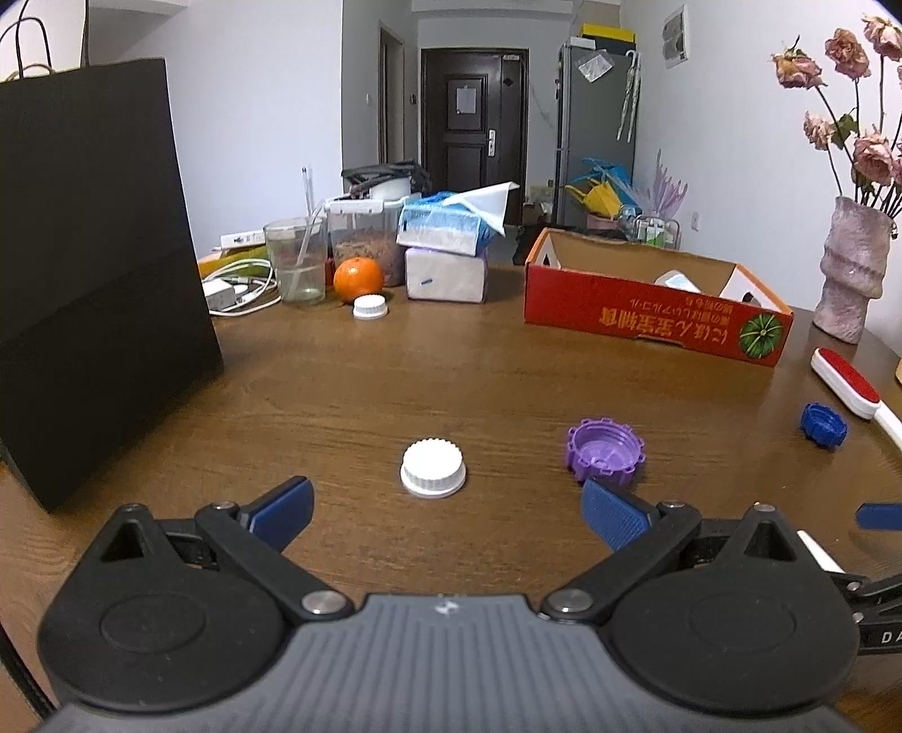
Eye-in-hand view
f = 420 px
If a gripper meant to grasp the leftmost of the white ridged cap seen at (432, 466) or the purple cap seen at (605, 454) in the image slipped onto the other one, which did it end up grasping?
the purple cap
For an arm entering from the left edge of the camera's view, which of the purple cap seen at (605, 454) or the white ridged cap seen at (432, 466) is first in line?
the white ridged cap
